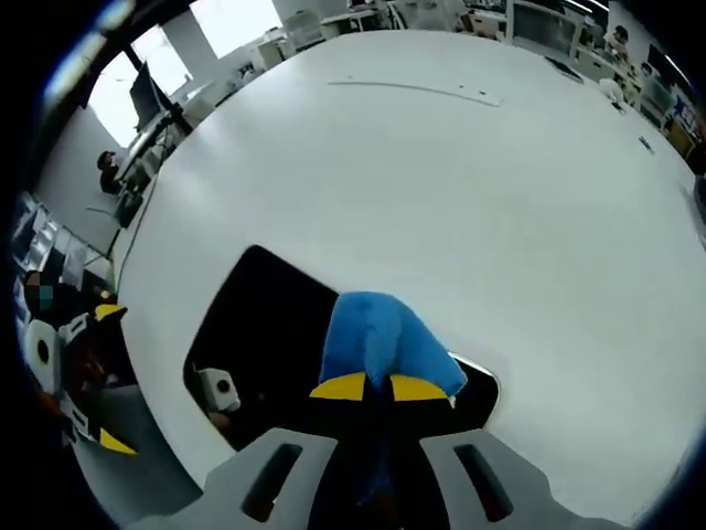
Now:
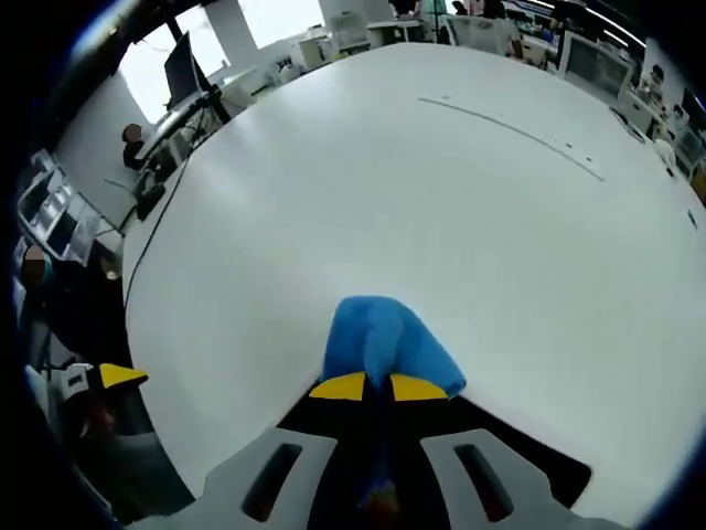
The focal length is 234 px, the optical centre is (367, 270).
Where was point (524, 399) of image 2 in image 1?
[376, 281]
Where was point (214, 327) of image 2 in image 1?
[175, 276]
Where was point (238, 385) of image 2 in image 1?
[186, 309]
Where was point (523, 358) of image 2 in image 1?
[371, 245]
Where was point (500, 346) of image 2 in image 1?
[348, 238]
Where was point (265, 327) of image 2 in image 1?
[203, 263]
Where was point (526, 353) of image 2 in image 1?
[375, 242]
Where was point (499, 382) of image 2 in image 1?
[348, 267]
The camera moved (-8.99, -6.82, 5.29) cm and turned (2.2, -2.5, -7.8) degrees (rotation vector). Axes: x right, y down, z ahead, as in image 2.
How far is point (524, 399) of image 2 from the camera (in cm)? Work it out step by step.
In image 1: (376, 281)
Lens distortion: too large to triangulate
Estimated depth ≈ 10.8 cm
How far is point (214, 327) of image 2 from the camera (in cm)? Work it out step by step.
In image 1: (175, 276)
Lens distortion: too large to triangulate
Estimated depth ≈ 17.5 cm
